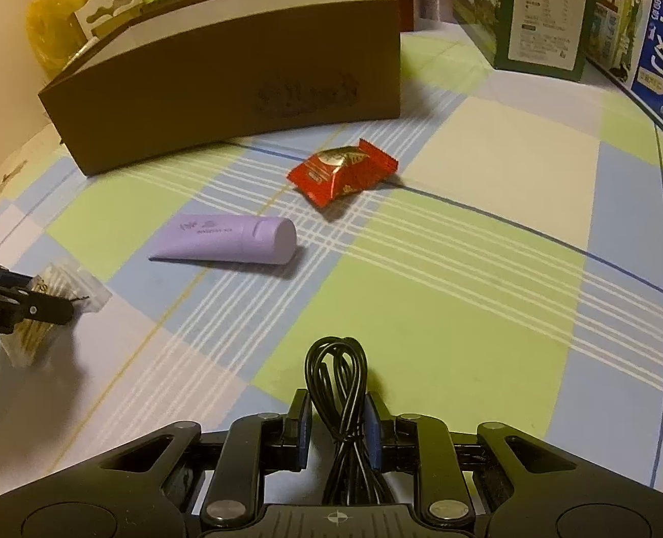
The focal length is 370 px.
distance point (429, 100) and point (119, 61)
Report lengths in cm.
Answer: 29.7cm
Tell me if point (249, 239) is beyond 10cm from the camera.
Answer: Yes
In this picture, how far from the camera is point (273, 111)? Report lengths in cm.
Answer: 32.1cm
